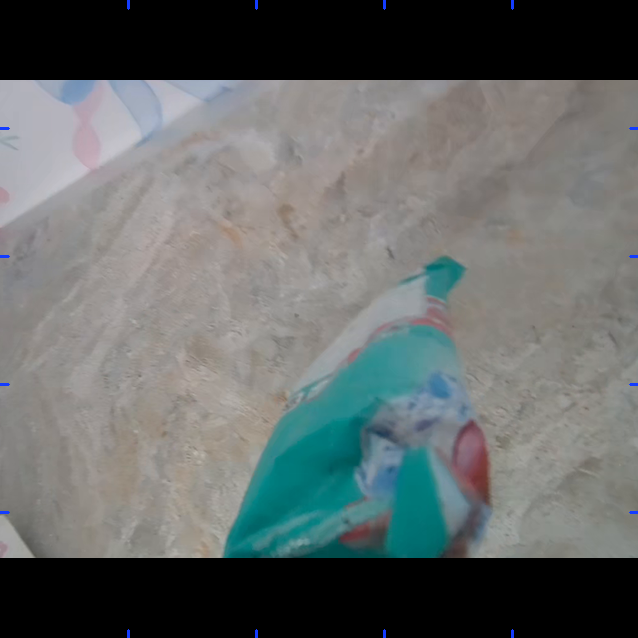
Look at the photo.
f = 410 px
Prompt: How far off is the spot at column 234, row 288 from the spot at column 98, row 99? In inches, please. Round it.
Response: ~9 in

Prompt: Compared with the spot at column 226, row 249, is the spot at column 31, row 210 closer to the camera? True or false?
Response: False

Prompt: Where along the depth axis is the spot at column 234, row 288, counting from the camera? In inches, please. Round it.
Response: 12 in, roughly.

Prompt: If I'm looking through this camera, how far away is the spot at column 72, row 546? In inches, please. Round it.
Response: It's 11 in away.

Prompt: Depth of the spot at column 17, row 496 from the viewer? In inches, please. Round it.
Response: It's 12 in away.

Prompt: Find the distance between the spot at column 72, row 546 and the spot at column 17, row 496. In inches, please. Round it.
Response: Around 3 in, point to point.

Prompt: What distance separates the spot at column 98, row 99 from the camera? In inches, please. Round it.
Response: It's 14 in away.

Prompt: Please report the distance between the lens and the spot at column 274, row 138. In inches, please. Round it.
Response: Its depth is about 13 in.

